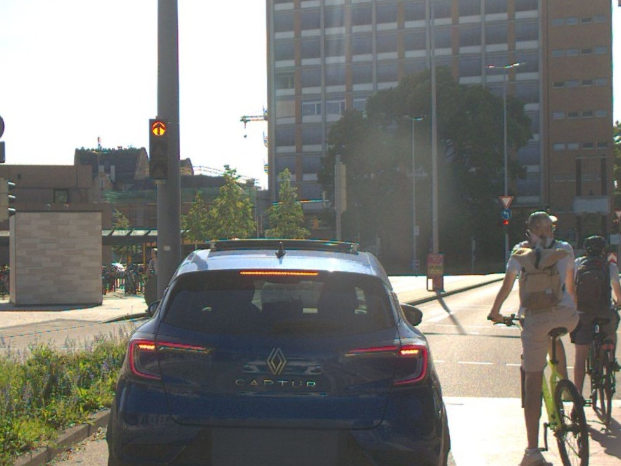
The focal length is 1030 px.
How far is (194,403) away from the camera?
493 centimetres

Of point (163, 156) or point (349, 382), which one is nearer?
point (349, 382)

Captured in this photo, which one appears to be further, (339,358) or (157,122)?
(157,122)

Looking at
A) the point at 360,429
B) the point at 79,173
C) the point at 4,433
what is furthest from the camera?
the point at 79,173

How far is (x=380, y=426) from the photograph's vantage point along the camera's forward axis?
16.2 ft

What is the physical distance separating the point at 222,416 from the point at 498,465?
11.7 ft

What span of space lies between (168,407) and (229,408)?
31 cm

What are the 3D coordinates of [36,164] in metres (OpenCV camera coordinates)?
(-18.48, -4.38, 68.19)

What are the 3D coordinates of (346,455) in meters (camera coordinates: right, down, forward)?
(0.17, 1.01, 4.91)

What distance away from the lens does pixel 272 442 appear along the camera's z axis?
16.2 feet

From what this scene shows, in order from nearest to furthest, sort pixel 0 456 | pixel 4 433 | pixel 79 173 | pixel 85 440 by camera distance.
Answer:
pixel 0 456, pixel 4 433, pixel 85 440, pixel 79 173

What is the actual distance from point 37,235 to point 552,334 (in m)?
26.1

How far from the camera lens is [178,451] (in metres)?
4.93

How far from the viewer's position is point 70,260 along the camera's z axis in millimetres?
31861

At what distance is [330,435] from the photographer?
5.00m

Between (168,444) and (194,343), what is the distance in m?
0.48

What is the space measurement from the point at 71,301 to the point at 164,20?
19004mm

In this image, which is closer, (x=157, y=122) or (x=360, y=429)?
(x=360, y=429)

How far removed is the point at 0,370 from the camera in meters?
9.39

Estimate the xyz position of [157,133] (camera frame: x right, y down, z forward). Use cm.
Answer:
(-210, -131, 1401)

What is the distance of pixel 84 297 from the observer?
31986 mm

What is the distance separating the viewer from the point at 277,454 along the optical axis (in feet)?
16.5

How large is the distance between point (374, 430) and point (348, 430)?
15 centimetres
